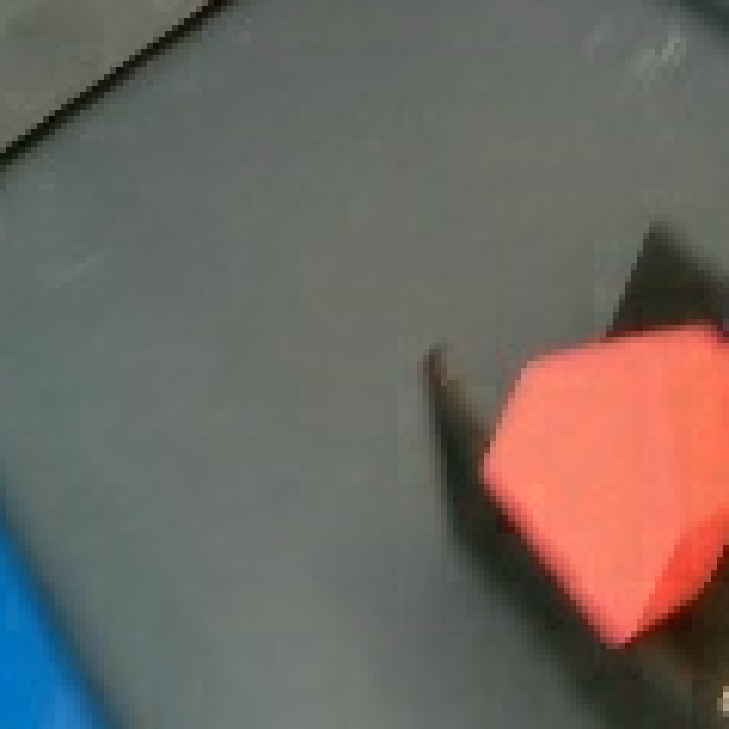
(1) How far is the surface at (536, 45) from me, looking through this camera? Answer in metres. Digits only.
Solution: 0.438
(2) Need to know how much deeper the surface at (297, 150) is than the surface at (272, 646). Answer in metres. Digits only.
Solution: 0.105
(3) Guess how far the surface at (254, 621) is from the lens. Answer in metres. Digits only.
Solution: 0.331
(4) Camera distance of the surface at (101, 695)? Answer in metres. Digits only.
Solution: 0.330
